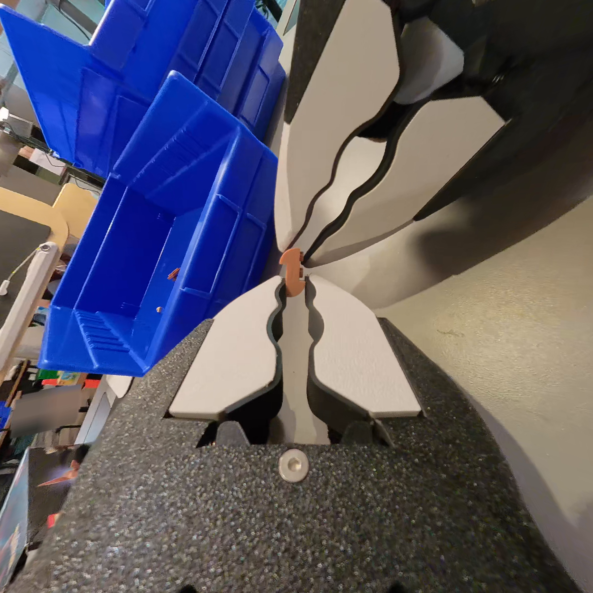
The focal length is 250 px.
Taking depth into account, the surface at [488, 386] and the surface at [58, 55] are 0.39 m apart.
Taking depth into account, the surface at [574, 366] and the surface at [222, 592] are 0.13 m apart.
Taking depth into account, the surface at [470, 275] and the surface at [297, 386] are 0.13 m apart.
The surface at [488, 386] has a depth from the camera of 0.11 m.
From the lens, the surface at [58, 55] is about 0.21 m away.
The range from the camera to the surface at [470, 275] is 0.13 m.
